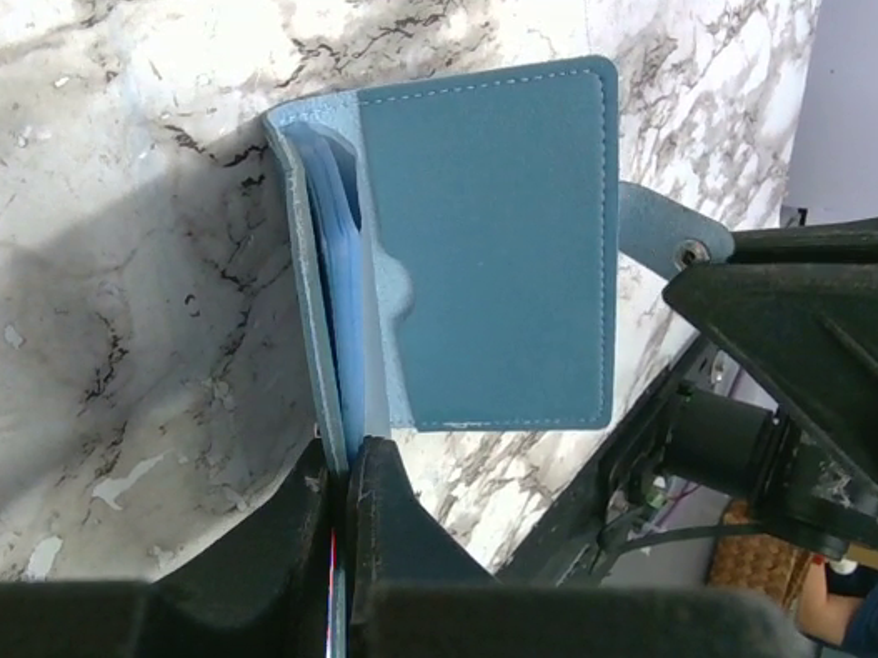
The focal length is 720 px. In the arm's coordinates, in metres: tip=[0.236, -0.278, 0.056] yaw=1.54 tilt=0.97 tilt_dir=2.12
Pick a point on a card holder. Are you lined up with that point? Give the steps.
Card holder: at (447, 170)
Going straight down, the gripper lands at: (207, 394)
Error right in the picture ~ 0.045 m
Error up in the picture ~ 0.051 m
Picture right, in the arm's axes = (cos(yaw), sin(yaw)) = (cos(1.54), sin(1.54)) = (0.031, 1.000)
Picture up, in the arm's axes = (-sin(yaw), cos(yaw)) = (-1.000, 0.031)
Move = error right * picture right + error up * picture up = 0.045 * (0.031, 1.000) + 0.051 * (-1.000, 0.031) = (-0.050, 0.047) m
Target = tip + move = (0.236, -0.278) + (-0.050, 0.047) = (0.186, -0.231) m
Distance to move = sqrt((-0.050)**2 + 0.047**2) = 0.069 m
Lined up (within 0.02 m)? 0.069 >= 0.02, so no
